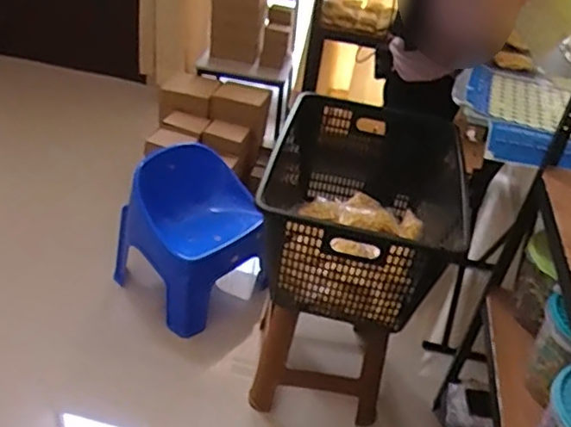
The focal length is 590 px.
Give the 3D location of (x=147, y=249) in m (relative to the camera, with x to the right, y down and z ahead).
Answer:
(-0.428, 0.111, 1.840)

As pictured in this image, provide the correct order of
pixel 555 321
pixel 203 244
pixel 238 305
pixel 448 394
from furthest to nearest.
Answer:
pixel 238 305 → pixel 203 244 → pixel 448 394 → pixel 555 321

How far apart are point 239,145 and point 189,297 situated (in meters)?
0.667

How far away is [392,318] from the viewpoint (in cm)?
126.9

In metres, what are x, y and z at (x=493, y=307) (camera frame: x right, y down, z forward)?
(0.488, 0.221, 1.385)

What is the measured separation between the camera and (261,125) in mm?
2350

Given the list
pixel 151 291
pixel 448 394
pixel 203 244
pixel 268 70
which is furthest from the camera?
pixel 268 70

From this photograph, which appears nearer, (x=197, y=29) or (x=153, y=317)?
(x=153, y=317)

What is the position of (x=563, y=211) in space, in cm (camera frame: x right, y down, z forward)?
(53.3, -0.4, 113.4)

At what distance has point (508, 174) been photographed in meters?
2.633

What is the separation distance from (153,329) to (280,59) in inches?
49.15

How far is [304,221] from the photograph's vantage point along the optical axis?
1.132m

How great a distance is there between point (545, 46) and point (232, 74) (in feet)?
4.252

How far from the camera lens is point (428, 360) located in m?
1.852

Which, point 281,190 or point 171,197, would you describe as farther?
point 171,197

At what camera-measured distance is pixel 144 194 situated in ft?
5.849

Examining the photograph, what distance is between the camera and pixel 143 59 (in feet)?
9.083

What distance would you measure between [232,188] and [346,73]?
113.1cm

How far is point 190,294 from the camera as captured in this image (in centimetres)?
179.6

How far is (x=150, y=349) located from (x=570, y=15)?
177.3cm

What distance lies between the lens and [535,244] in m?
1.286

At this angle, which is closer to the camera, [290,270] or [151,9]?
[290,270]

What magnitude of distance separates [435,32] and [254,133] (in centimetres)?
90.1
